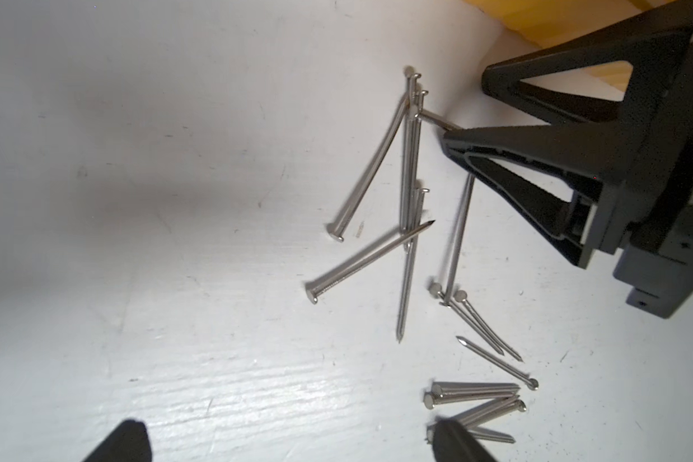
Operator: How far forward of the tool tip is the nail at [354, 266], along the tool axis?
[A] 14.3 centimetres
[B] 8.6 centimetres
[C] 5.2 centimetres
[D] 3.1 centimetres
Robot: [B]
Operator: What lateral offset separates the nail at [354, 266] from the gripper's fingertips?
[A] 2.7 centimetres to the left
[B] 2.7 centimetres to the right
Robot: [B]
